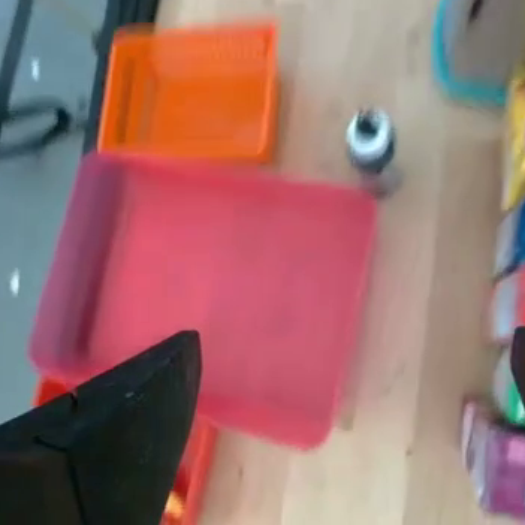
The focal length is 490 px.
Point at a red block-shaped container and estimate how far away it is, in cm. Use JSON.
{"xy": [223, 253], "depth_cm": 43.0}
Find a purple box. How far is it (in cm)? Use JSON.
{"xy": [516, 480], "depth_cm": 24.2}
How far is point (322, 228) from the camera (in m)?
0.409
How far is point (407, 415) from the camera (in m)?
0.374
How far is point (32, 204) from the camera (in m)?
1.479
